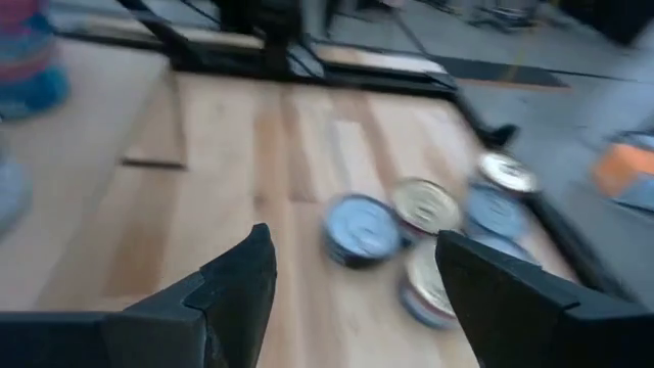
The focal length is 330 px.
If the gripper is at the image centre, which way, right or left, must it move in the image to reach the blue-sided tin @ [496, 219]?
a. left b. right
=> b
Sliding the blue-sided tin @ [496, 219] straight sideways out of the frame, which way is the longer trip, right or left?
a. left b. right
=> a
